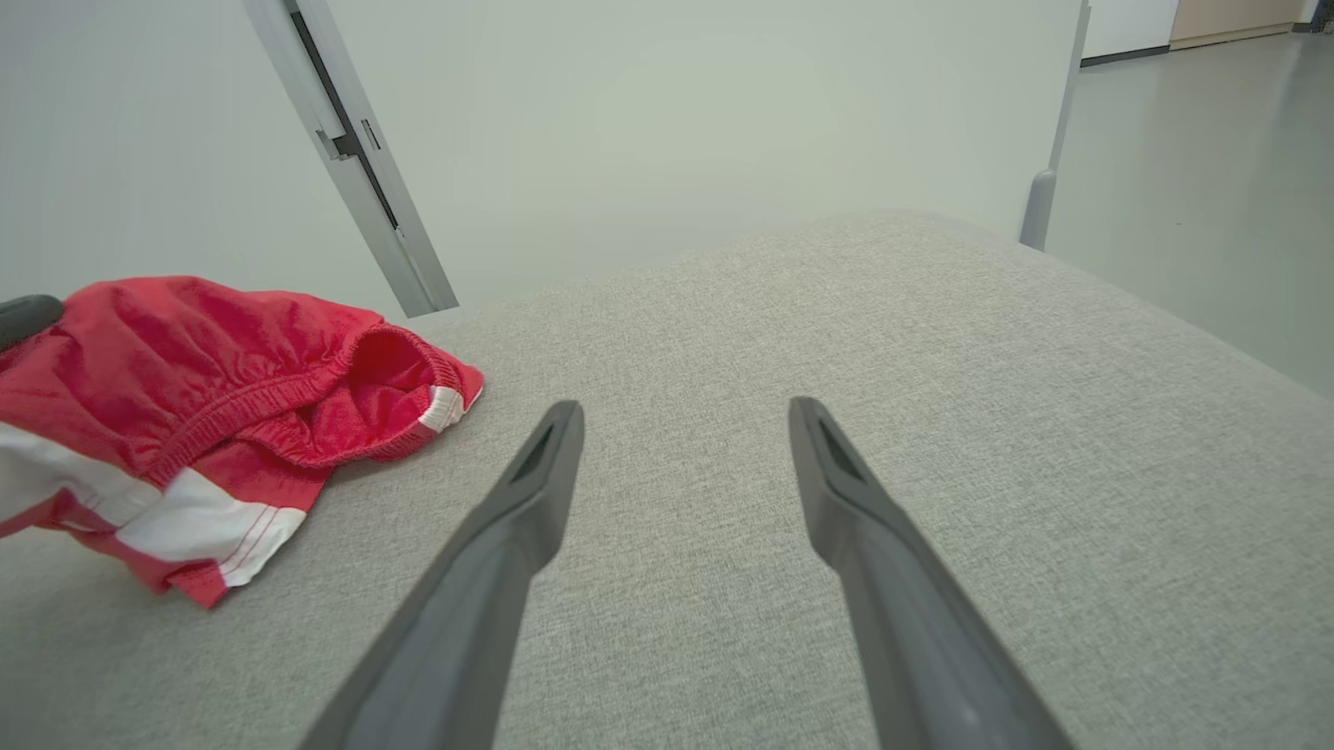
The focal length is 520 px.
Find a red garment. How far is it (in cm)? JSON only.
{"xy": [196, 394], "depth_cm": 21.8}
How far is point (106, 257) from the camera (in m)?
0.615
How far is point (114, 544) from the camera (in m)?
0.201
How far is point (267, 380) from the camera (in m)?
0.247
